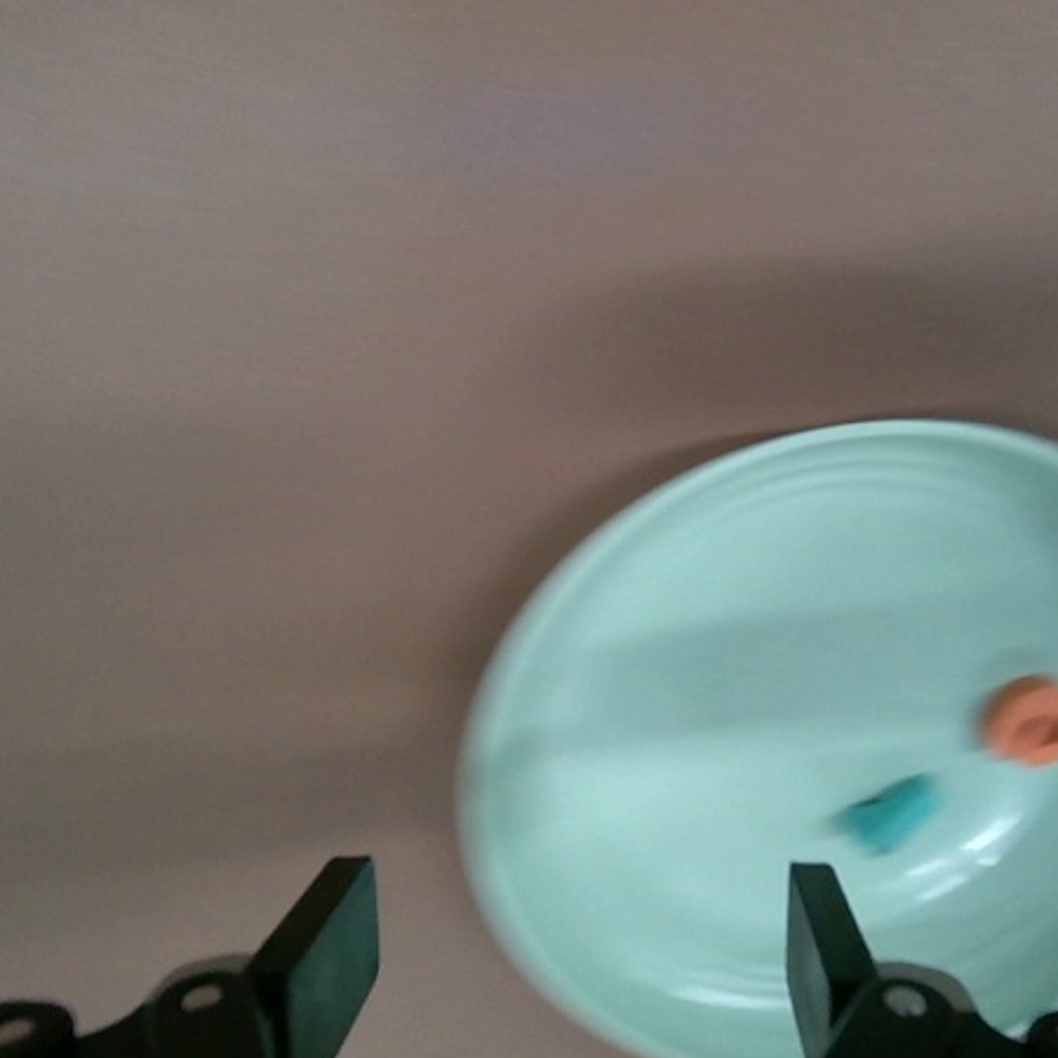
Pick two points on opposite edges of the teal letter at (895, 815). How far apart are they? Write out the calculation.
True span ≈ 2.7 cm
Endpoints: (851, 838), (937, 795)
Apparent span = √((937 − 851)² + (838 − 795)²) = 96 px
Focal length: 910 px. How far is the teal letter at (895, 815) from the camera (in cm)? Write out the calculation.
Distance = focal length × true span / apparent span = 910 × 2.7 / 96 = 25.6 cm
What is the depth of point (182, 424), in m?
0.213
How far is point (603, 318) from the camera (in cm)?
21.0
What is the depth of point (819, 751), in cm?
25.0
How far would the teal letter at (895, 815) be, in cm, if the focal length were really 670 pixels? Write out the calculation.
Distance = focal length × true span / apparent span = 670 × 2.7 / 96 = 18.8 cm
